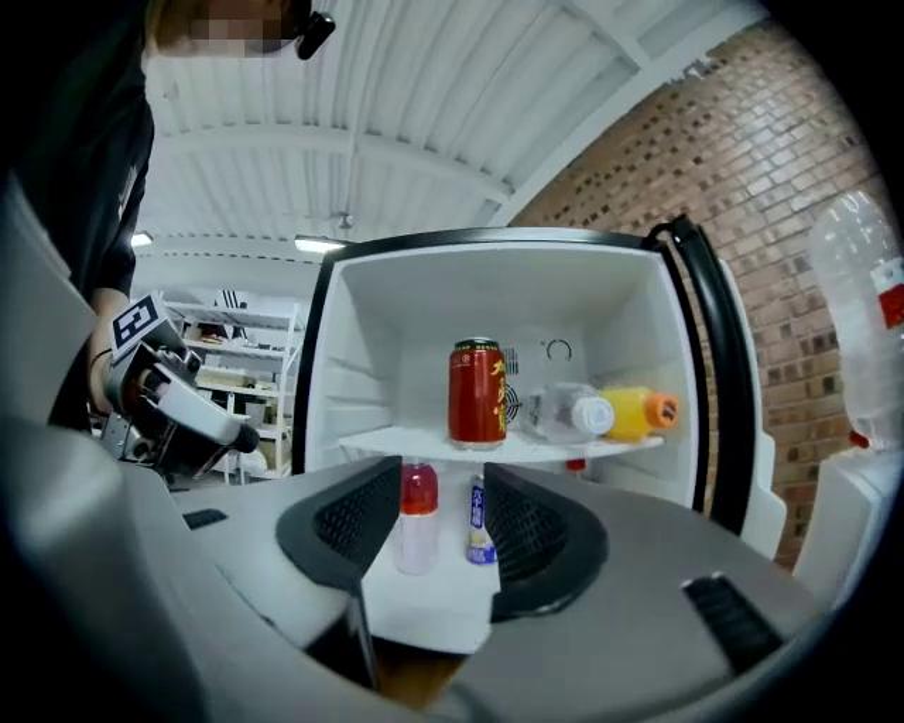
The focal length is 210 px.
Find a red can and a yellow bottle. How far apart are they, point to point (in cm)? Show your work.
Red can: pixel (475, 362), depth ≈ 22.5 cm
Yellow bottle: pixel (644, 410), depth ≈ 15.7 cm
Offset across the image ≈ 16.4 cm
Depth offset = 22.5 − 15.7 = 6.8 cm
Total distance = √(offset across the image² + depth offset²) = √(16.4² + 6.8²) = 17.8 cm
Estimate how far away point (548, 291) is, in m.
0.270
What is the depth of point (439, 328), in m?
0.382
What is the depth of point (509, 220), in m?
1.580
